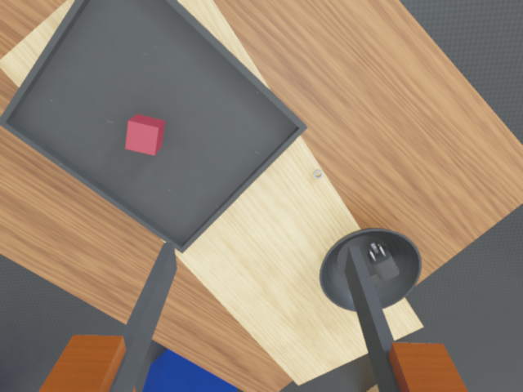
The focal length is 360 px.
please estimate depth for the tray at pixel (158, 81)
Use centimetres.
37.2 cm
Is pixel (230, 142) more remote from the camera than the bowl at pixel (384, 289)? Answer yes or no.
no
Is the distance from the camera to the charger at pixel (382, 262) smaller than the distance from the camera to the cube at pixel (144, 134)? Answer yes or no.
no
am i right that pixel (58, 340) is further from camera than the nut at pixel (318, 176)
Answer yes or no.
yes
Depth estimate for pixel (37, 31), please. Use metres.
0.353 m
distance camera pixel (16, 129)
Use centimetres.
38.0 cm
